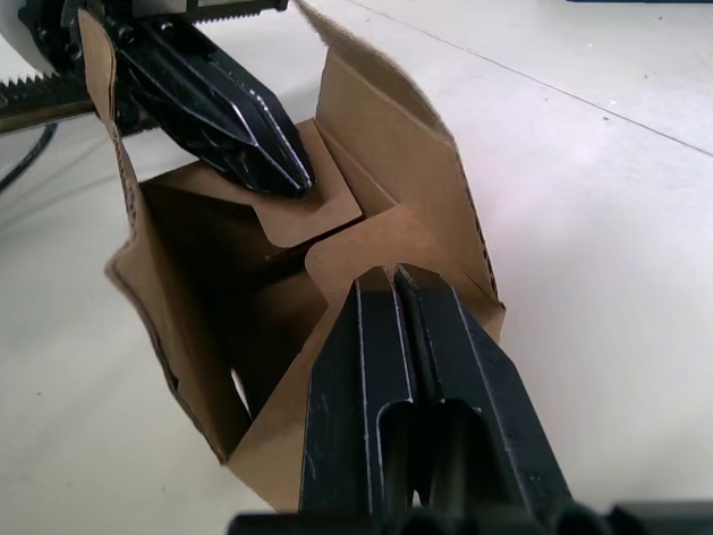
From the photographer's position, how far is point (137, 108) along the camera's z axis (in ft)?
0.494

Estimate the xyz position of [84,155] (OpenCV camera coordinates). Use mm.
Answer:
(-145, -60, 233)

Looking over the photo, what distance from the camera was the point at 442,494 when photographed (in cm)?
6.2

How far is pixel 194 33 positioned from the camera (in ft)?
0.474

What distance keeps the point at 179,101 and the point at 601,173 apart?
169 millimetres

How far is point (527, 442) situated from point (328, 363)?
29 mm

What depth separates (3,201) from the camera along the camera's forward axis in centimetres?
21.8

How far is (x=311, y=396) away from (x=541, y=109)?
0.703 feet

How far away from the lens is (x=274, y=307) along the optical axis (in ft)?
0.442

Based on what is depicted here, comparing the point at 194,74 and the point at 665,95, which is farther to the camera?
the point at 665,95

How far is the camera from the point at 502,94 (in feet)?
0.775

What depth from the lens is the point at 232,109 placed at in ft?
0.423

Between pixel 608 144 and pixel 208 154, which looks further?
pixel 608 144

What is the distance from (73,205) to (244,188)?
122 mm

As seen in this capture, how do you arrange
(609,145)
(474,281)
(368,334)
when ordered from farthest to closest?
(609,145) > (474,281) > (368,334)

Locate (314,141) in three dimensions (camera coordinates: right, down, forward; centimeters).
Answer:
(-1.4, -4.3, 15.0)

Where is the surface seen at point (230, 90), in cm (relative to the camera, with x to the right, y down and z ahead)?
(-3.8, -5.3, 13.3)

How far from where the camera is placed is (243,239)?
0.138 meters

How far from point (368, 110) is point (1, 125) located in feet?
0.408

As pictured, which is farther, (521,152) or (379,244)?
(521,152)

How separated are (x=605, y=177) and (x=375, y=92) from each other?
12.4cm

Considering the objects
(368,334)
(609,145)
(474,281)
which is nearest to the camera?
(368,334)

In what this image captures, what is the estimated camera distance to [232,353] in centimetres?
12.8
